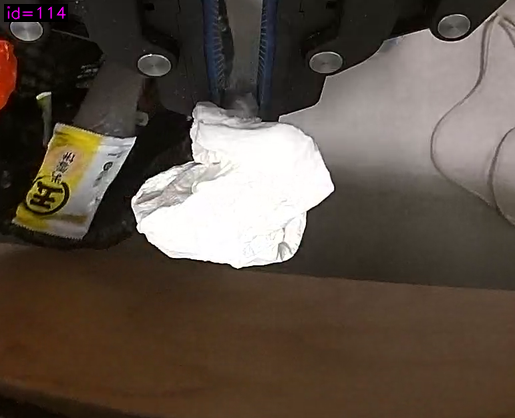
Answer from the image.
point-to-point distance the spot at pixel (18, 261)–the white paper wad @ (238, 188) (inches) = 10.5
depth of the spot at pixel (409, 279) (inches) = 21.9
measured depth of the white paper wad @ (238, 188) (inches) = 3.8
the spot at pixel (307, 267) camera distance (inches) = 22.1
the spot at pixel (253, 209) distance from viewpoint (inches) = 3.8
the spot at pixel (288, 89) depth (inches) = 3.6
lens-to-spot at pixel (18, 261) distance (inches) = 11.1
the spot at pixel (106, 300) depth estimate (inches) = 9.4
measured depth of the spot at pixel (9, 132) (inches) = 14.1
